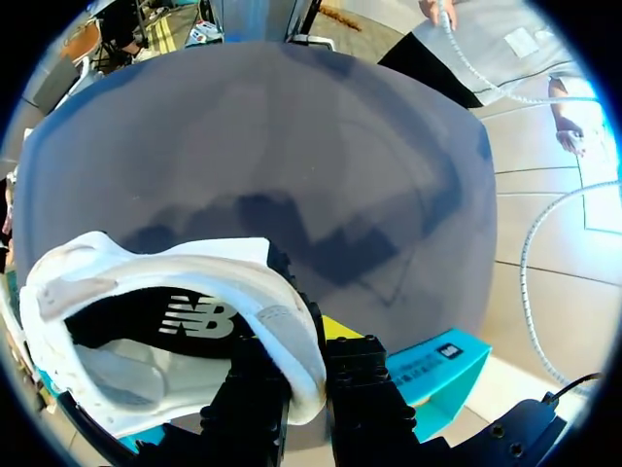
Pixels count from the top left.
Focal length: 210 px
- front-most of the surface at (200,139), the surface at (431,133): the surface at (200,139)
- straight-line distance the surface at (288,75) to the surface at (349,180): 22 cm
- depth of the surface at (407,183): 35 cm
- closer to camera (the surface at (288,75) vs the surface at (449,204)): the surface at (288,75)
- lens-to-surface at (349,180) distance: 32 cm
